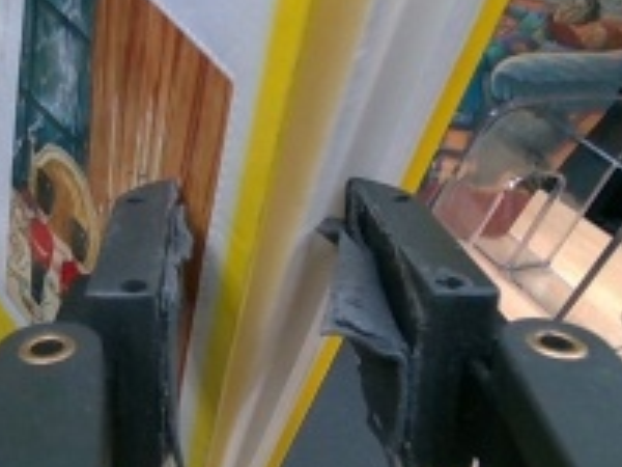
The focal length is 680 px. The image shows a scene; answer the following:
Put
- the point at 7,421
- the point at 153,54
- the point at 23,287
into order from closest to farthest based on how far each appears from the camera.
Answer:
the point at 7,421 → the point at 153,54 → the point at 23,287

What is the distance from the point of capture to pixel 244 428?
0.408 ft

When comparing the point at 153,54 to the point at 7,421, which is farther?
the point at 153,54

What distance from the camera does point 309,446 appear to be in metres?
0.24

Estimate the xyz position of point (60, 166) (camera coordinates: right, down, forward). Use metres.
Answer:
(-0.058, -0.015, 0.149)

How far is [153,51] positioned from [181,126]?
0.51 inches

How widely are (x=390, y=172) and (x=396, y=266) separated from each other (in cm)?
2.5

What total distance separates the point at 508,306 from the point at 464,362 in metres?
0.36

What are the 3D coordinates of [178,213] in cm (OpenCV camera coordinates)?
(-2.0, -0.3, 9.8)

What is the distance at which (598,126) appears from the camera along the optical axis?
424 millimetres

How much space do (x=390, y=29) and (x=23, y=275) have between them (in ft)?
0.41

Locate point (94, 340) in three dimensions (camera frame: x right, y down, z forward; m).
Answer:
(-0.022, 0.011, 0.066)

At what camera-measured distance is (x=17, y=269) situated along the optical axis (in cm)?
18.0

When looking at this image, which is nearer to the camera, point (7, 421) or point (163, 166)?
point (7, 421)

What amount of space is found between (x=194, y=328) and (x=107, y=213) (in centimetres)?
3.9

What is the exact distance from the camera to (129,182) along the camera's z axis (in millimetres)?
122

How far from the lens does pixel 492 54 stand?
0.37m

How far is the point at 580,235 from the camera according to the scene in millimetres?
535

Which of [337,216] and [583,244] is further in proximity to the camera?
[583,244]

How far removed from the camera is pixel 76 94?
0.13 m

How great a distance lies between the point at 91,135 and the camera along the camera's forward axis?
0.429ft

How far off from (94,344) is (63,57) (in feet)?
0.28

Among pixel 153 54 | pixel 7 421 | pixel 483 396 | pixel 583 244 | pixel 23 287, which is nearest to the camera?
pixel 7 421
